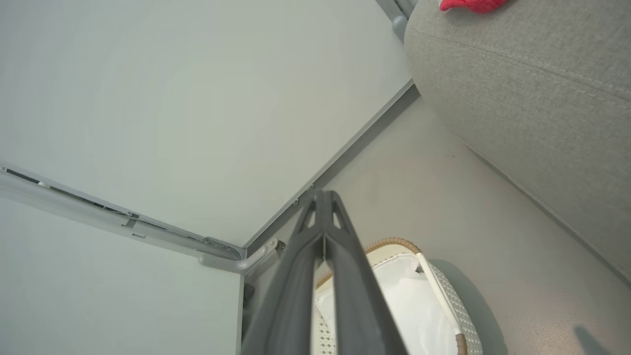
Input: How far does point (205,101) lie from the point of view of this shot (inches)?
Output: 25.2 inches
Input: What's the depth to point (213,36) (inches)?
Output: 22.0 inches
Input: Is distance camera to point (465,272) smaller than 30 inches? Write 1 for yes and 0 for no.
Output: 1
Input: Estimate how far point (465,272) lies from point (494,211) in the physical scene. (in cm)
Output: 12.6 centimetres
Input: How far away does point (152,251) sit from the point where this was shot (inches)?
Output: 29.0 inches
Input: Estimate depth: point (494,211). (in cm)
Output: 44.6 centimetres
